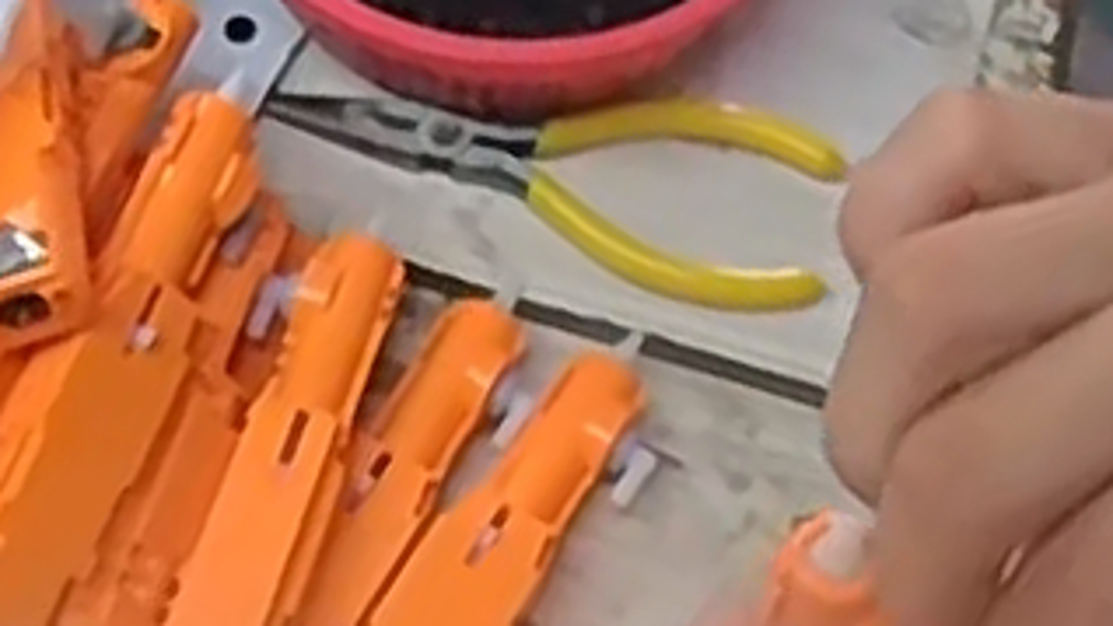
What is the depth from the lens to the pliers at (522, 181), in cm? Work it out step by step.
Opposite edges: (263, 103), (834, 182)
True size across the line of sight ≈ 12.5 cm
Apparent size = √((834 - 263)² + (182 - 103)²) = 576 px
Focal length ≈ 1970 px
Distance = focal length · true size / apparent size = 1970 · 12.5 / 576 = 42.8 cm
